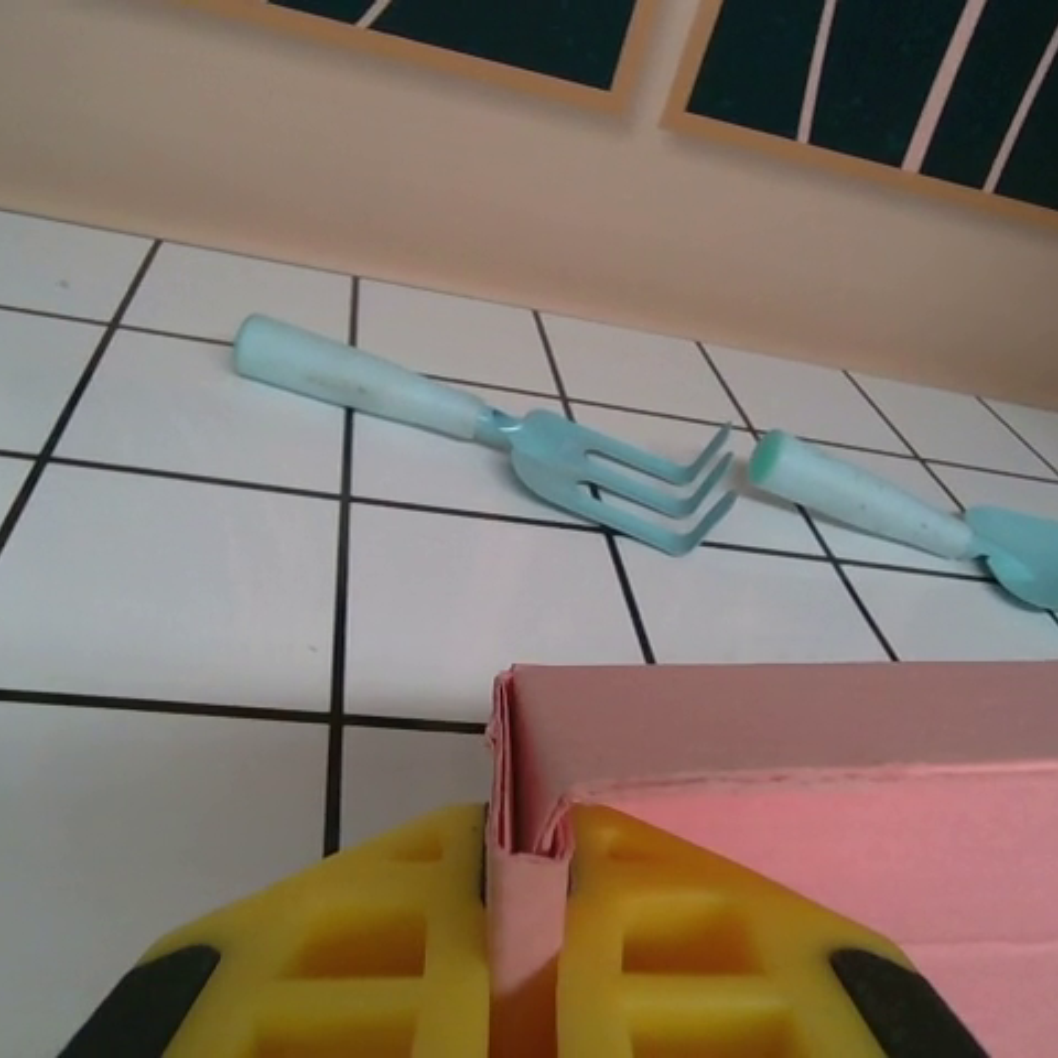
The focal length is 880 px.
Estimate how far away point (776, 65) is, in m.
0.46
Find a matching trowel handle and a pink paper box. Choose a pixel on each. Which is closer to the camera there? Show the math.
Matching trowel handle: pixel (792, 468), depth ≈ 35.5 cm
Pink paper box: pixel (1008, 816), depth ≈ 10.1 cm
Depths: 10.1 < 35.5
Answer: pink paper box
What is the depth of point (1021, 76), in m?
0.48
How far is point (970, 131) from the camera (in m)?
0.49
